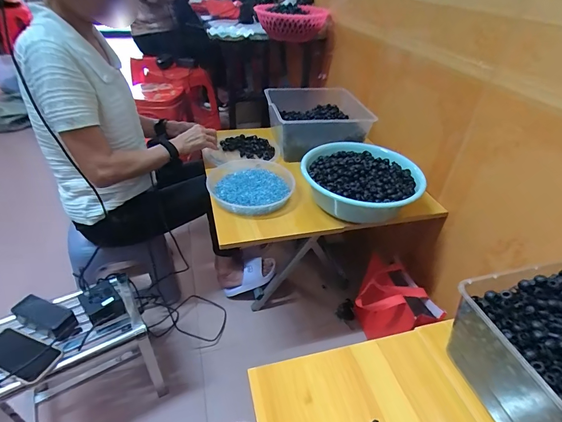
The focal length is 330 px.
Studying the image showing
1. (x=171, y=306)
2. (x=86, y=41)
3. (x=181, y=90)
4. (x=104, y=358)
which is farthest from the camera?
(x=181, y=90)

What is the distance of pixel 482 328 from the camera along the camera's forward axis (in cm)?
43.4

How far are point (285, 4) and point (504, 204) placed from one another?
83.2 cm

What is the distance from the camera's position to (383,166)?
0.80 meters

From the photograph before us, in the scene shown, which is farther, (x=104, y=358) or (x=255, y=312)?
(x=255, y=312)

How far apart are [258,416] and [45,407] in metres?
0.68

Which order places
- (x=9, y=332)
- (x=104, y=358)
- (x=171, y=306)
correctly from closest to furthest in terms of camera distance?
1. (x=9, y=332)
2. (x=104, y=358)
3. (x=171, y=306)

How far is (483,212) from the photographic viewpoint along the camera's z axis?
0.74m

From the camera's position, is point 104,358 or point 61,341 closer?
point 61,341

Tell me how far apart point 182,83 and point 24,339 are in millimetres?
967

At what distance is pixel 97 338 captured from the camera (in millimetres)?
698

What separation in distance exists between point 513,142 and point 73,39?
2.774ft

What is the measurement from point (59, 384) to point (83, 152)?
22.86 inches

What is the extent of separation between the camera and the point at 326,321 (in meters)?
1.12

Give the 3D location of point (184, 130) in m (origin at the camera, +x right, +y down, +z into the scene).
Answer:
(-0.248, -0.206, 0.845)

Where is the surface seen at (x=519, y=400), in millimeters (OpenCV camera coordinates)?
(288, 229, 398)

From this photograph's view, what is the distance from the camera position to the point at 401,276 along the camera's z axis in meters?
0.89

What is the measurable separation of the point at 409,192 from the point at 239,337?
2.226 feet

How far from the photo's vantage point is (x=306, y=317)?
1119 mm

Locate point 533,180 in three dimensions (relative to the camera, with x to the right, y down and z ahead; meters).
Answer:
(0.490, -0.060, 0.637)

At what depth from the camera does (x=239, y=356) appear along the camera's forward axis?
99.7 cm

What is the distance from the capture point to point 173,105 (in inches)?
48.11
